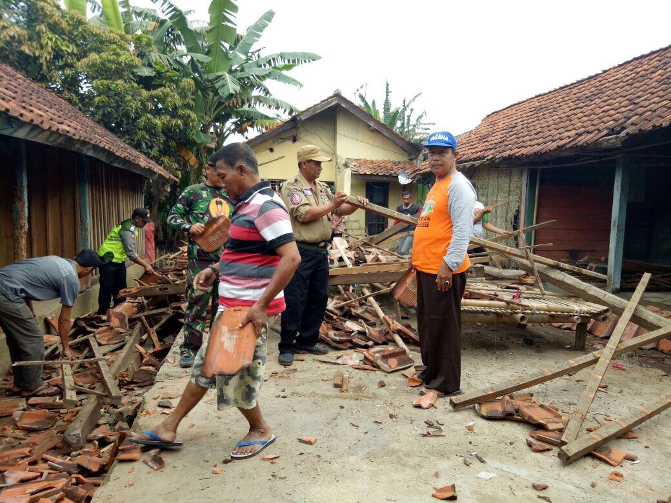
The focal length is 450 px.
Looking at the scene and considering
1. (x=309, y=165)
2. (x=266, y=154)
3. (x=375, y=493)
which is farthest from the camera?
(x=266, y=154)

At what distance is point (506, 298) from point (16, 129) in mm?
5392

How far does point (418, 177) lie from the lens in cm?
1388

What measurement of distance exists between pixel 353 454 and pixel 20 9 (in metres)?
13.7

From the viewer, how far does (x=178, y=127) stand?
13.2m

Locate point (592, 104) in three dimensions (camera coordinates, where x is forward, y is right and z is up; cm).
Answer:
(917, 529, 302)

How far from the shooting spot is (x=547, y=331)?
595cm

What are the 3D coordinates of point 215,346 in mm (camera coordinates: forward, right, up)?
(2369, -640, -506)

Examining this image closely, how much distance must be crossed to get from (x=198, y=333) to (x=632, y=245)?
10.1 m

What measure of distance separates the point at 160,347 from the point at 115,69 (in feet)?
31.5

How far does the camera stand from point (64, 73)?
39.2 ft

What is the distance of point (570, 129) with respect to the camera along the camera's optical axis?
8.54 metres

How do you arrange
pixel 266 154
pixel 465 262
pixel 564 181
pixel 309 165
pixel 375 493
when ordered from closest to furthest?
pixel 375 493, pixel 465 262, pixel 309 165, pixel 564 181, pixel 266 154

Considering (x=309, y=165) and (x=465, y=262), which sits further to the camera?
(x=309, y=165)

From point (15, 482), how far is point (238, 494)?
153cm

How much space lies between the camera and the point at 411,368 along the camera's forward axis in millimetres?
4164

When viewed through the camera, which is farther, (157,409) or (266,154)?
(266,154)

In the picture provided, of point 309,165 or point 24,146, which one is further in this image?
point 24,146

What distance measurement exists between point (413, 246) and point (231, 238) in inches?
69.7

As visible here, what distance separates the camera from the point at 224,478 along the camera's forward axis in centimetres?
244

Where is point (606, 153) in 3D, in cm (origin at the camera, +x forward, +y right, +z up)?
(765, 465, 169)

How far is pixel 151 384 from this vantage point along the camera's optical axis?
481 cm

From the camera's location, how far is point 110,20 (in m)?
13.6
